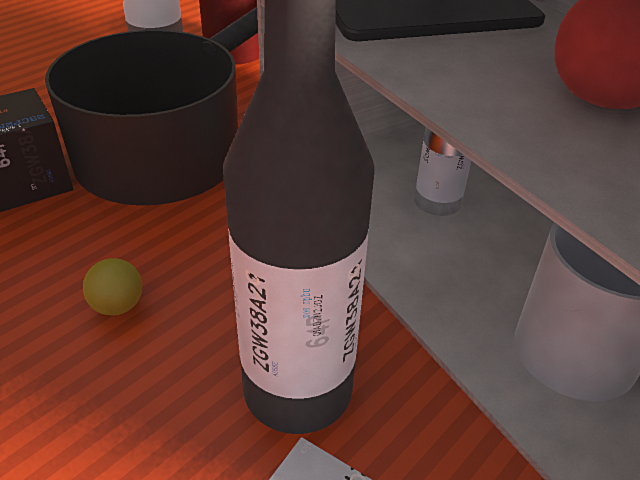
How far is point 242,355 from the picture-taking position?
0.395 metres

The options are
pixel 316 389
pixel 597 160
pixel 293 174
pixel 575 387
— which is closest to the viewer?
pixel 293 174

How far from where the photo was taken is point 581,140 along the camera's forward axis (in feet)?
1.187

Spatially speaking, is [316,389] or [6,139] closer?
[316,389]

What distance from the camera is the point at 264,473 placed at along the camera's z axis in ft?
1.296

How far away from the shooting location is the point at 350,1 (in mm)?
485

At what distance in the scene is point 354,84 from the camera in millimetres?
615

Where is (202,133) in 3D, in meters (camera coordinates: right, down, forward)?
(-0.104, -0.094, 0.564)

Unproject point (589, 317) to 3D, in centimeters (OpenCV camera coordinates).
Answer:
(16.4, 4.7, 38.8)

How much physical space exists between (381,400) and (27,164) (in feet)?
1.212

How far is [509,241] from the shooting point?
55.4cm

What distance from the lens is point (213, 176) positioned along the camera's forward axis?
60.4 cm

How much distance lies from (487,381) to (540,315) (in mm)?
61

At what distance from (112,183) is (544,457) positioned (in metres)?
0.416

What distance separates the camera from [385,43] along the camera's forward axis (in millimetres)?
450

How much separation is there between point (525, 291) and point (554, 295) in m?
0.108
